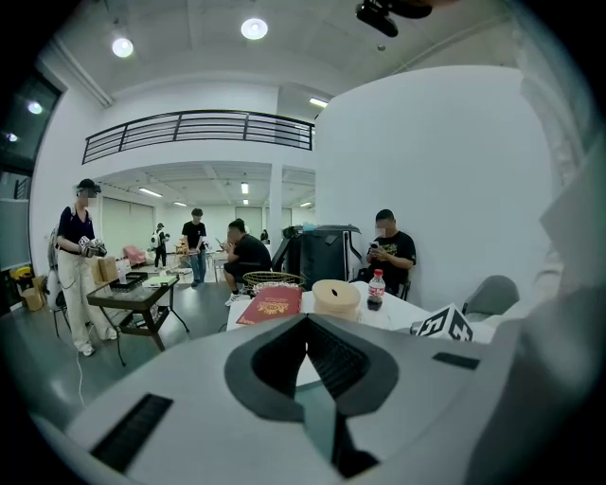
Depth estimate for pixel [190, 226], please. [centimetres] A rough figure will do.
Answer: approx. 250 cm
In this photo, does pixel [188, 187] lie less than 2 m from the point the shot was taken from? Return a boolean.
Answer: false
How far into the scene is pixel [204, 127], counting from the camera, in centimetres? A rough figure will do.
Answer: approx. 216 cm
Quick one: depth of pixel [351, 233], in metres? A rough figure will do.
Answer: approx. 1.52 m
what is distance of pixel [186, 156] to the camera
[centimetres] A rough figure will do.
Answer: approx. 202 cm
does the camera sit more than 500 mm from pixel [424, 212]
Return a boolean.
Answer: true
